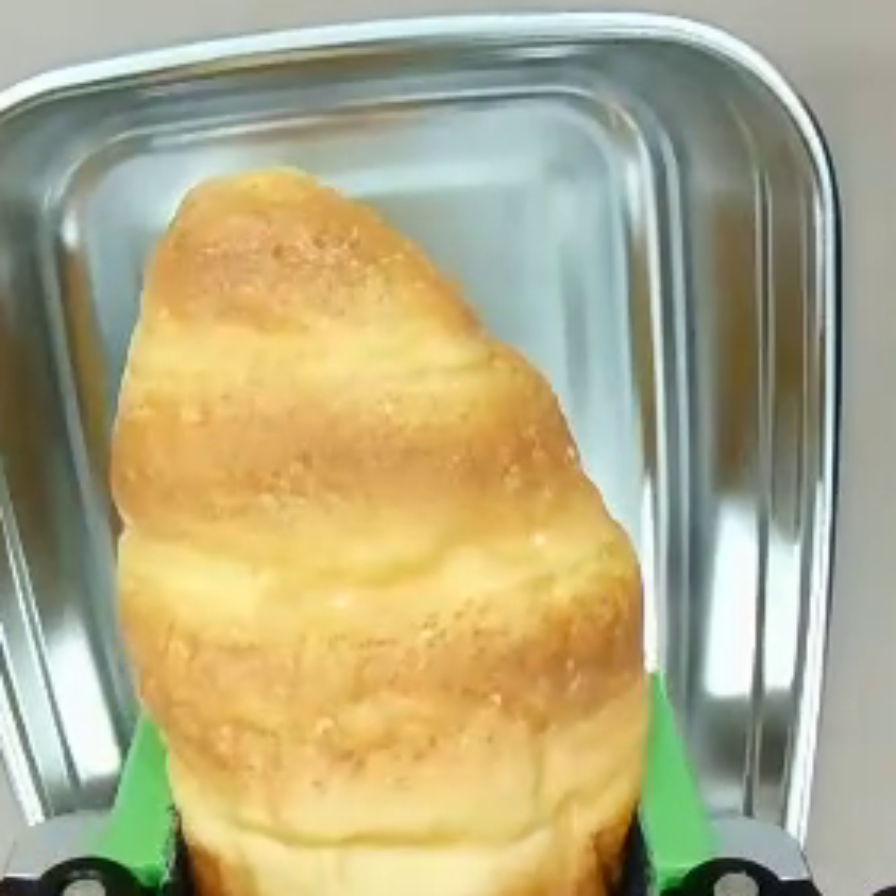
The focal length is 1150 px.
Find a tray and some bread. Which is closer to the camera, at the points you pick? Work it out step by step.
Tray: at (613, 176), depth ≈ 19.4 cm
Bread: at (381, 575), depth ≈ 10.2 cm
Depths: 10.2 < 19.4
Closer to the camera: bread
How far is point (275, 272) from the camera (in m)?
0.10
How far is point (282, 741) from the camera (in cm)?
10.1
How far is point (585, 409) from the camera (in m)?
0.21
